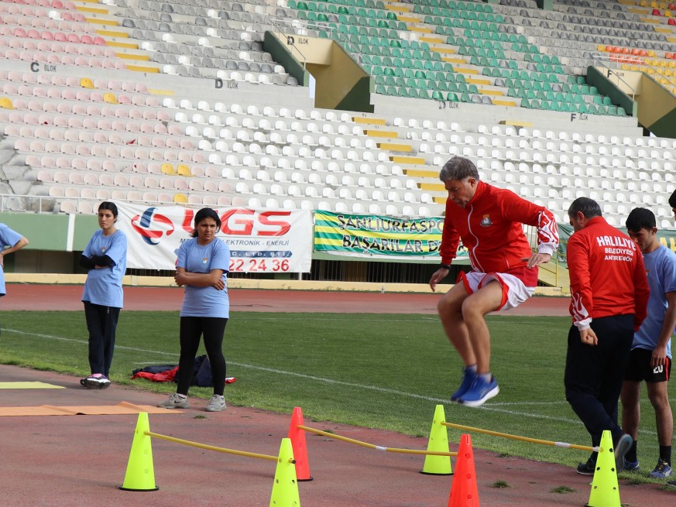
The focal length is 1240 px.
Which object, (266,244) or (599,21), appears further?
(599,21)

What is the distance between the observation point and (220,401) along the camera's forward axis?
11.3m

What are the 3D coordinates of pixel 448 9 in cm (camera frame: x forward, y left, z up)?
(4632, -414, 912)

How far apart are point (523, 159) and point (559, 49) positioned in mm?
9644

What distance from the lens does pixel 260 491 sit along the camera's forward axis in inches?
309

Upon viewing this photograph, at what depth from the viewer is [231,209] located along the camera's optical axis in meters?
29.3

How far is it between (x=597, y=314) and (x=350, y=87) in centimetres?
3244

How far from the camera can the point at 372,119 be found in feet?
126

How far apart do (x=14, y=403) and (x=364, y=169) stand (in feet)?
79.7

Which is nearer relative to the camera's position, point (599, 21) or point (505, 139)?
point (505, 139)

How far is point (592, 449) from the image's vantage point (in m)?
7.86

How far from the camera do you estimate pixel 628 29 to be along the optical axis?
49.3 metres

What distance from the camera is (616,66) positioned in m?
46.1

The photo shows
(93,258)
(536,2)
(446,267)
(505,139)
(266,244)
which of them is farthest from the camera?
(536,2)

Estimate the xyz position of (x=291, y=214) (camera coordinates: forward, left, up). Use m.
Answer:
(30.39, 1.13, 0.96)

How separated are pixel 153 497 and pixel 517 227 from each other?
12.4 feet

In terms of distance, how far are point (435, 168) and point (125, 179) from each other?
9.86 metres

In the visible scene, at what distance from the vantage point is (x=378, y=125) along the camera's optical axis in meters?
38.1

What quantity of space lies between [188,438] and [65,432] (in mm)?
973

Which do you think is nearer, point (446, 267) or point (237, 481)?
point (237, 481)

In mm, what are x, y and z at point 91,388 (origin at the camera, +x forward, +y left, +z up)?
(12513, 2453, -1343)

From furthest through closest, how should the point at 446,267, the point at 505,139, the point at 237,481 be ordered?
1. the point at 505,139
2. the point at 446,267
3. the point at 237,481

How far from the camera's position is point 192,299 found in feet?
37.7
